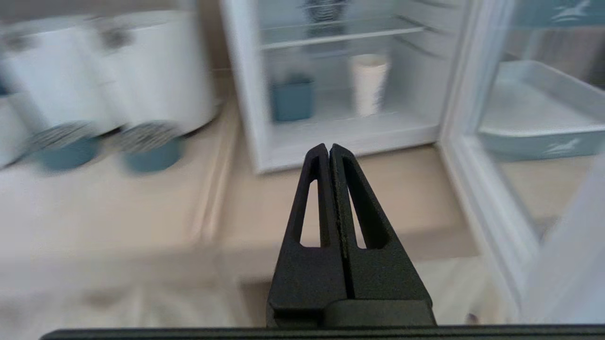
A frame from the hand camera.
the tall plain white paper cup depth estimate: 21.6 in
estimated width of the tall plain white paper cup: 2.3 in
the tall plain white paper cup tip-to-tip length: 4.4 in
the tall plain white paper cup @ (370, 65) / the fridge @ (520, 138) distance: 11.4 in
